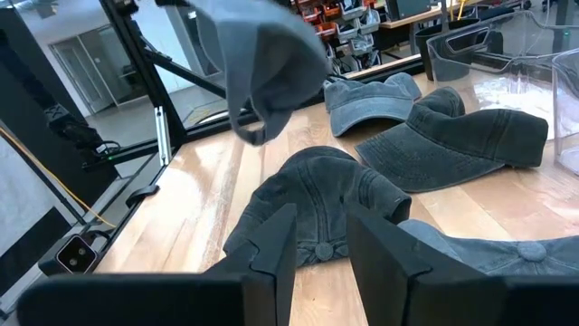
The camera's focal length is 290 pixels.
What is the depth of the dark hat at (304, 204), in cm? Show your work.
True span ≈ 12.0 cm
Edge pixels: (281, 167), (337, 257)
Span in pixels = √((337 - 281)² + (257 - 167)²) = 106 px
Distance from the camera = focal length · true span / span in pixels = 290 · 12.0 / 106 = 32.8 cm
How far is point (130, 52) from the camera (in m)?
0.64
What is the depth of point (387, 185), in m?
0.28
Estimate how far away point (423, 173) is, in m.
0.34
